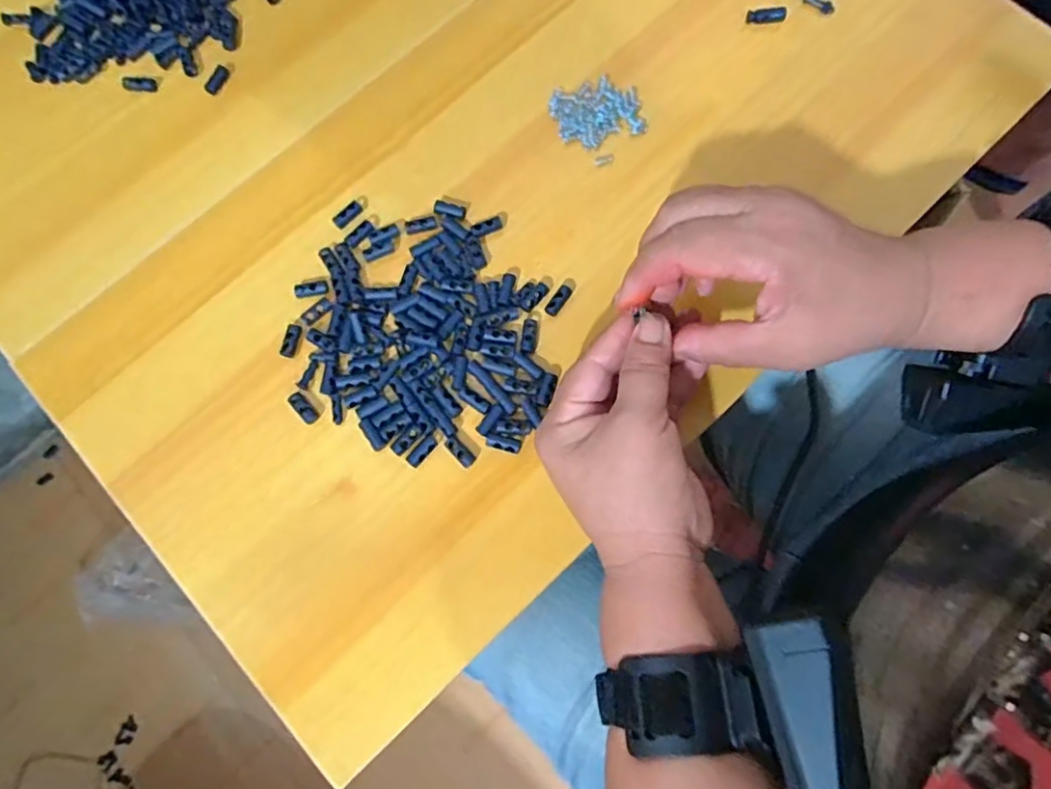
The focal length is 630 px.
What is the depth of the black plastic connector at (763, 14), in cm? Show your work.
Endpoints: (745, 18), (787, 13)
Physical size ≈ 2.6 cm
Size in the image = √((787 - 745)² + (18 - 13)²) = 42 px
Depth = focal length × physical size / size in the image = 630 × 2.6 / 42 = 39.0 cm
